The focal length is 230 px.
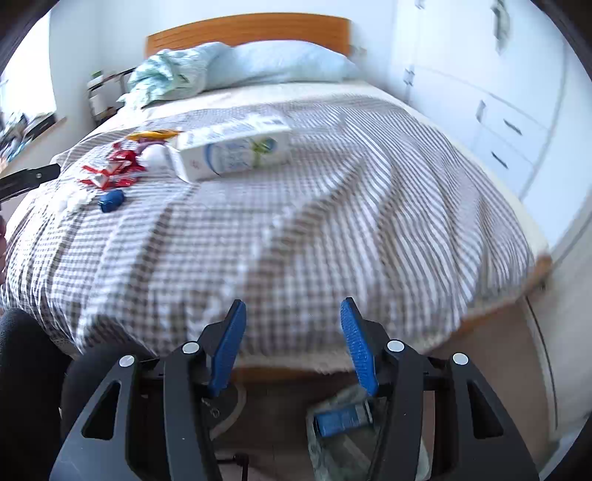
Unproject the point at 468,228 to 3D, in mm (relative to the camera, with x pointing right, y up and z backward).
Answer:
(269, 26, -277)

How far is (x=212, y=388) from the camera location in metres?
0.062

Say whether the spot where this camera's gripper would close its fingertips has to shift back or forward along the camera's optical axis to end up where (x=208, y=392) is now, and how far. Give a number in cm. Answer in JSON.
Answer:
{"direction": "back", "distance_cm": 6.7}

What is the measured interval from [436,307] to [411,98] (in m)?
1.872

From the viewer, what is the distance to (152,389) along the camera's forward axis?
0.198ft

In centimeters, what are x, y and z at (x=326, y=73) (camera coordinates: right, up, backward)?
(18.9, 99.6, -103.5)

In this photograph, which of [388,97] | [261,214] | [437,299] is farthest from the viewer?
[388,97]

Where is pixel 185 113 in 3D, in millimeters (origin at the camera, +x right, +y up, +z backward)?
(-396, 485, -663)

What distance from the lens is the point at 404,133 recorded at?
55.7cm

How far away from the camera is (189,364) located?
0.067m

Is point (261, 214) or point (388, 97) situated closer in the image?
point (261, 214)

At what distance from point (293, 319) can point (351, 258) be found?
0.095 m

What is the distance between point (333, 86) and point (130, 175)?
1.090 metres

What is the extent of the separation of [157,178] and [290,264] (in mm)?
314

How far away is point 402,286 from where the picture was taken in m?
0.237

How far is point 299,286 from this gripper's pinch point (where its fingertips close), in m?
0.105

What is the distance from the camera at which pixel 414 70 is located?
120.2 centimetres

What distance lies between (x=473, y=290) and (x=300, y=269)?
0.236 metres

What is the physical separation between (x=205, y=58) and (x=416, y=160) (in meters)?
1.156

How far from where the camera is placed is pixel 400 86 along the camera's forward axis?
146.9 cm

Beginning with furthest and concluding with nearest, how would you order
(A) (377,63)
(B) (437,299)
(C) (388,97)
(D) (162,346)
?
(A) (377,63), (C) (388,97), (B) (437,299), (D) (162,346)

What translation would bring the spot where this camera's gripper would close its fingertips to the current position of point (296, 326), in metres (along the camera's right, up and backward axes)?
(0.001, -0.044, -0.089)

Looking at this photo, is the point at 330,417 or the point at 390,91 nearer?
the point at 330,417

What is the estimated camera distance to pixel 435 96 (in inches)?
42.95

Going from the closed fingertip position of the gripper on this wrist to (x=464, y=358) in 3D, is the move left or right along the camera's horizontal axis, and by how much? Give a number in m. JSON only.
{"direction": "right", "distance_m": 0.067}

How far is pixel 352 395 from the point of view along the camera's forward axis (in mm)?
361

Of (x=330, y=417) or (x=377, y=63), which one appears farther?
(x=377, y=63)
